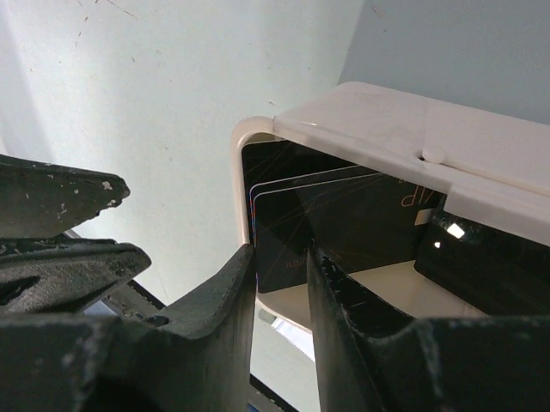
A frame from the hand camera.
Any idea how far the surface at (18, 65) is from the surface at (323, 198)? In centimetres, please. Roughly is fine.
Around 30 centimetres
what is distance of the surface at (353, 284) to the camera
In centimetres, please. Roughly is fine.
Around 10 centimetres
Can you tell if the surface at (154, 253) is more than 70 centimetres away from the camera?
No
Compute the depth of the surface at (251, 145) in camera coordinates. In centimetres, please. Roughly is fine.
Around 12 centimetres
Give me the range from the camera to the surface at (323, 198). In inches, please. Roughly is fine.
Around 5 inches
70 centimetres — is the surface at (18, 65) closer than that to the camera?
Yes
